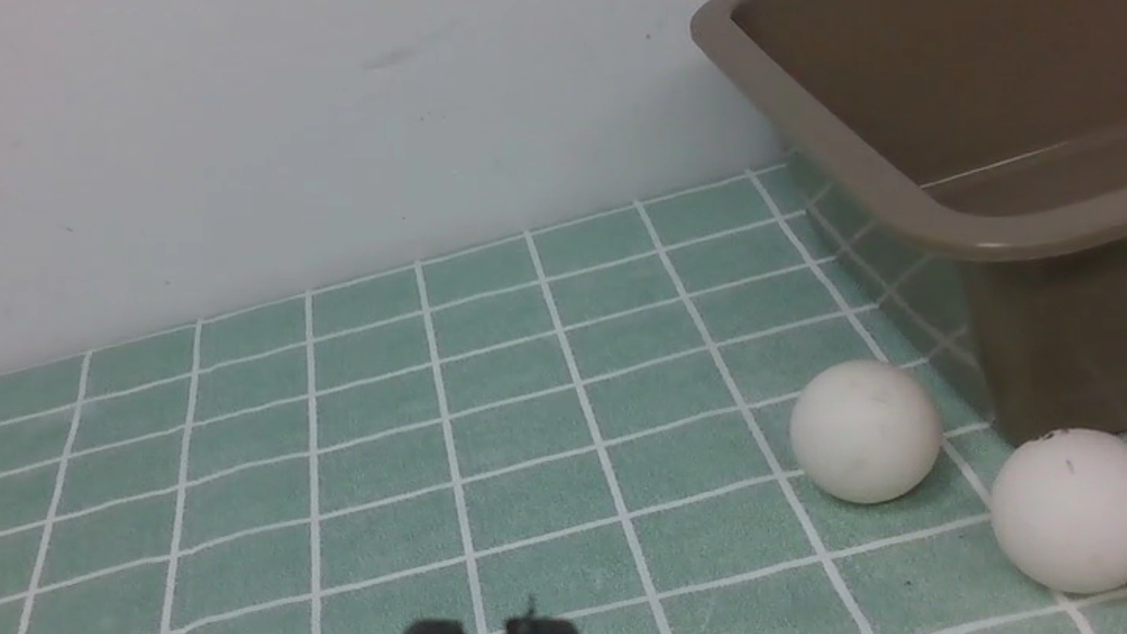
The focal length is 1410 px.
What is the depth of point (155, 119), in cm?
56.1
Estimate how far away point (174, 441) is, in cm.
52.1
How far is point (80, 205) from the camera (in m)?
0.576
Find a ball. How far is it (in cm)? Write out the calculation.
Position in the image: (865, 430)
Edges: (812, 379), (917, 484)
Size in pixels = sqrt((917 - 812)**2 + (484 - 379)**2) = 148 px
Physical size ~ 4.0 cm
Depth = focal length * physical size / size in pixels = 1410 * 4.0 / 148 = 38.1 cm
